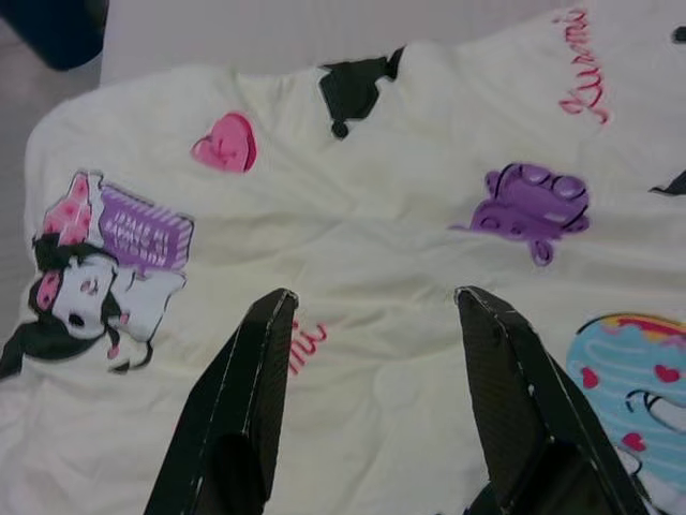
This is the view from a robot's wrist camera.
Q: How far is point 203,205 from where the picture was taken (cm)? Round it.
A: Around 44 cm.
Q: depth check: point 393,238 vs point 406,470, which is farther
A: Point 393,238.
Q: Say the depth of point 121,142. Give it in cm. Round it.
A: Around 51 cm.
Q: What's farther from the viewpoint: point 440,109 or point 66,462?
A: Point 440,109.
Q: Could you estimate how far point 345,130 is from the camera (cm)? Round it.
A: Around 47 cm.
